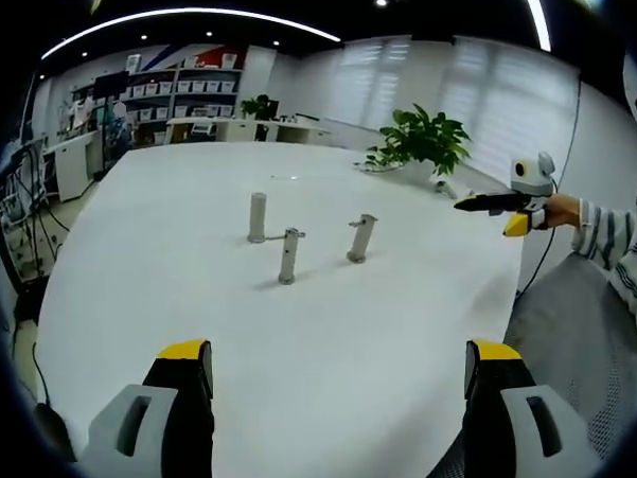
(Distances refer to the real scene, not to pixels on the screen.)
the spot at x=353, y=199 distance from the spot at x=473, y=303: 14 inches
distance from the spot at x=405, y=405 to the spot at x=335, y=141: 163 inches
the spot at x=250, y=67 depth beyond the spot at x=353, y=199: 131 inches
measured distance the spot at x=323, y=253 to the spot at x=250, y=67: 218 inches
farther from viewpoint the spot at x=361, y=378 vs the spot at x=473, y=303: the spot at x=473, y=303
